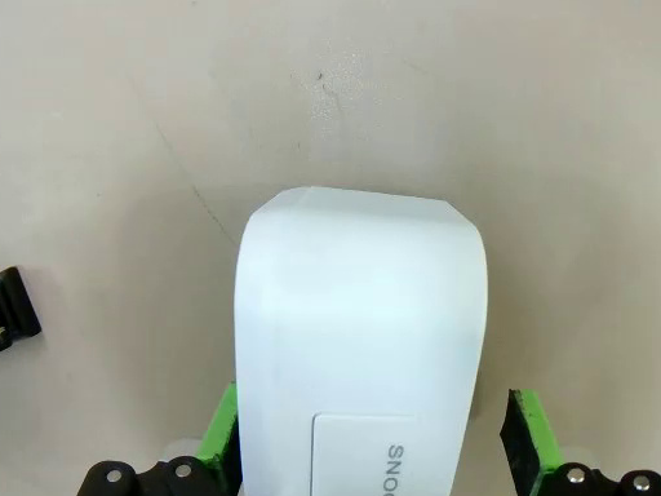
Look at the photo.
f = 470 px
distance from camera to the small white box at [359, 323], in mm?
That's 81 mm.
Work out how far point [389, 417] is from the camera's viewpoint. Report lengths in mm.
The camera is 85 mm from point [389, 417].
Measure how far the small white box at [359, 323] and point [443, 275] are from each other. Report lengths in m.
Around 0.018 m.
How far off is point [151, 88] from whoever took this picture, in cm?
That's 15.1 cm.
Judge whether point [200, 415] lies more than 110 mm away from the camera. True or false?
True.
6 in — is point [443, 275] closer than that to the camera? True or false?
True.
